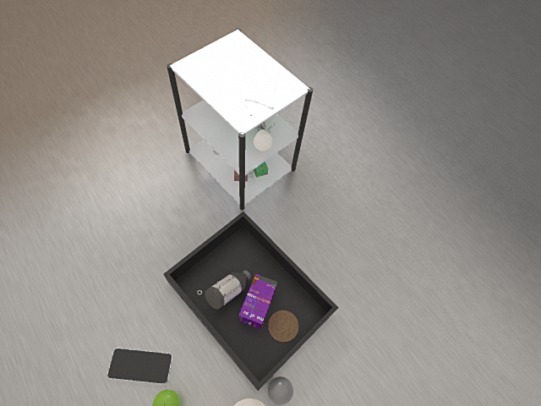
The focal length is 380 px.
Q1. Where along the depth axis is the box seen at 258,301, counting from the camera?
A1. 104.5 centimetres or so.

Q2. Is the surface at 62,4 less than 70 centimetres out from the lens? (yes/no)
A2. no

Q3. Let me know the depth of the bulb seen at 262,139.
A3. About 109.3 centimetres.

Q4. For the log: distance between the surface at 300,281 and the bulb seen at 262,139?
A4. I get 43.2 centimetres.

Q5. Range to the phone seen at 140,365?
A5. That's 101.6 centimetres.

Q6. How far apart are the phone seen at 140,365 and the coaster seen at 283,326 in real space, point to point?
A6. Somewhere around 39.9 centimetres.

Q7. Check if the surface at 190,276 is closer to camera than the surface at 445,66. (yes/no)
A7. yes

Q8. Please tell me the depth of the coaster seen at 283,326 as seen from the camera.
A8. Somewhere near 108.9 centimetres.

